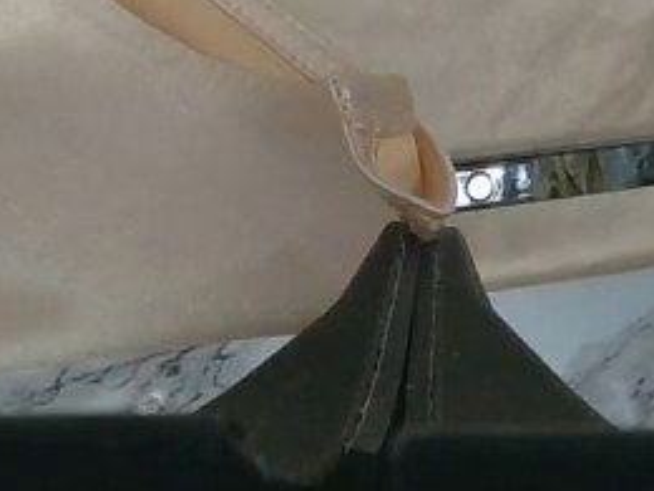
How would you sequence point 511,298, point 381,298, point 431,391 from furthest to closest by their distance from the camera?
1. point 511,298
2. point 381,298
3. point 431,391

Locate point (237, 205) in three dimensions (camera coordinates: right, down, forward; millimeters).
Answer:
(-20, -10, 231)

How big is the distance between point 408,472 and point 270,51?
0.650 ft

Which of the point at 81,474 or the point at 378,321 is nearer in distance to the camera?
the point at 81,474

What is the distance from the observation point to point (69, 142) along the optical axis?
0.723ft

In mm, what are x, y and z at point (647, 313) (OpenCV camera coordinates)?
(88, 19, 266)

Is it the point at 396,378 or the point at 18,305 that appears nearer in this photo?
the point at 396,378

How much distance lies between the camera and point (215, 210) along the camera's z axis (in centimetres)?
23.0

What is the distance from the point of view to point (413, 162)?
0.539ft

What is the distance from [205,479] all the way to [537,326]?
22.7 centimetres

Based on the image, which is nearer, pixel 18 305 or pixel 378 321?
pixel 378 321

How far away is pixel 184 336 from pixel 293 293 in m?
0.026

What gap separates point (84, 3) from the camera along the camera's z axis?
215 mm

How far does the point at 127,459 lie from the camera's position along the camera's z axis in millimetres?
36

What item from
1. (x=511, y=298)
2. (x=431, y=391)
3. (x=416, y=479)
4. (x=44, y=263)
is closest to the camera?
(x=416, y=479)

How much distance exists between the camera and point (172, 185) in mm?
227

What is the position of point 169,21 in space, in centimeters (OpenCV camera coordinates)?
(-3.5, -5.0, 22.2)

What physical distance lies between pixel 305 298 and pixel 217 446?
7.62 inches

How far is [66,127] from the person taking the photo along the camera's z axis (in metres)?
0.220

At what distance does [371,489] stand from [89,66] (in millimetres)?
187

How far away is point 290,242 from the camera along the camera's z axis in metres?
0.234

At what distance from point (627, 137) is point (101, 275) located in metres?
0.135

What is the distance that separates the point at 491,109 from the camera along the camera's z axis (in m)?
0.244
